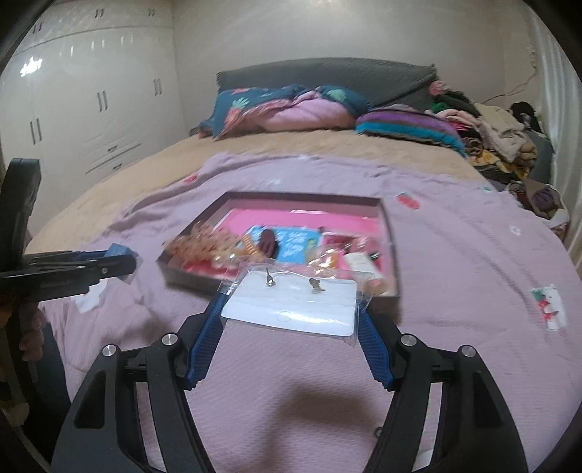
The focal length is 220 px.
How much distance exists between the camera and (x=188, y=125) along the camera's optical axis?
2498 millimetres

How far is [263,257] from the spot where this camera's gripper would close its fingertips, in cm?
15.7

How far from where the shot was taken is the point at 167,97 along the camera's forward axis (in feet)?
6.745

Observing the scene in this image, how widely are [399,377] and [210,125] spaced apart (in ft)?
5.551

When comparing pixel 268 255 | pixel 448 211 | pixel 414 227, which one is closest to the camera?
pixel 268 255

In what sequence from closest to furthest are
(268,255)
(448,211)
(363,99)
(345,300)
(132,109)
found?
(345,300) → (268,255) → (448,211) → (363,99) → (132,109)

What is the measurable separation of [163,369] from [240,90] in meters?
1.619

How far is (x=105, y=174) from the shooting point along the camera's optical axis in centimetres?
161.2

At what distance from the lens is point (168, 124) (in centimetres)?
222.1

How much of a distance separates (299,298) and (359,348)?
0.130 m

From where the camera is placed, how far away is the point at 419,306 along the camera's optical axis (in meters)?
0.220

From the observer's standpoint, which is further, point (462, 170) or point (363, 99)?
point (363, 99)

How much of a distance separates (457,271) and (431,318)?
10.1cm

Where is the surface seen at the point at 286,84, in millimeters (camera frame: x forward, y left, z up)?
(1750, 30, 1461)

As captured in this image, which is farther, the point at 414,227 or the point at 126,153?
the point at 126,153

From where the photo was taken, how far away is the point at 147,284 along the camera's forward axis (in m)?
0.280

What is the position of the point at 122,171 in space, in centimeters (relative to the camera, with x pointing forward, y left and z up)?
(103.6, 102.1, 41.4)

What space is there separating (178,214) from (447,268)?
1.651 ft

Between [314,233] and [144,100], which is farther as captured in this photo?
[144,100]

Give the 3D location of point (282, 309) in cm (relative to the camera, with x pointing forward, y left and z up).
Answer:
(10.5, 0.4, -3.4)

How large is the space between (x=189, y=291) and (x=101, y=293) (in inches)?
7.41

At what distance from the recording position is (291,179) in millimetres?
531

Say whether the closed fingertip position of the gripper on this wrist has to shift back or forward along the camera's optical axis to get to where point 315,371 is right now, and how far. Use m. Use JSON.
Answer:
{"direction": "forward", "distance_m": 0.050}

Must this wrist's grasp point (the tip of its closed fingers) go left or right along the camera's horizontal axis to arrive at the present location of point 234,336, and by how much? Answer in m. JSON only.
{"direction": "left", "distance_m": 0.060}

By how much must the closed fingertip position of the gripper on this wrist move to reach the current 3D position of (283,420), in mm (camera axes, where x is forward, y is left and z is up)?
(13, 7, -117)

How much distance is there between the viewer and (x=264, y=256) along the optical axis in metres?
0.287

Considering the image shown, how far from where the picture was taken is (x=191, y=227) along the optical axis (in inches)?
13.38
